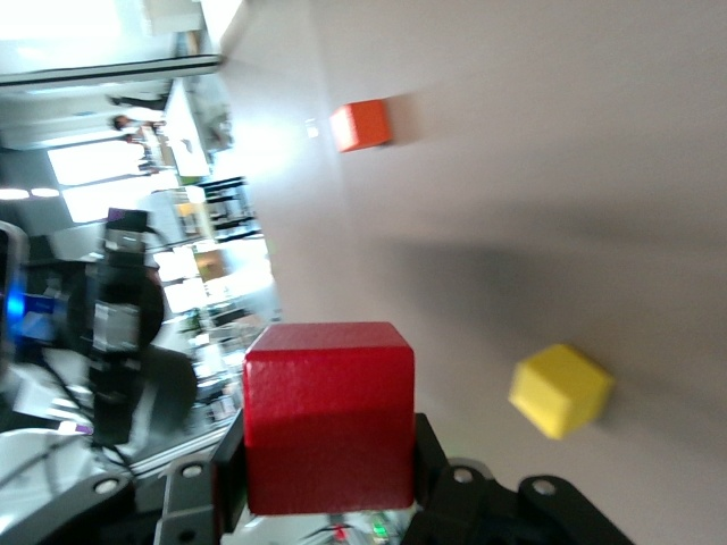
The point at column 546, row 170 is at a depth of 13 in.
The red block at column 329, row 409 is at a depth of 5 in.
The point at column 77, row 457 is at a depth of 16 in.
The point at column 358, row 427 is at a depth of 5 in.
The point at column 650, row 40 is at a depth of 10 in.
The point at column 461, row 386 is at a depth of 22 in.
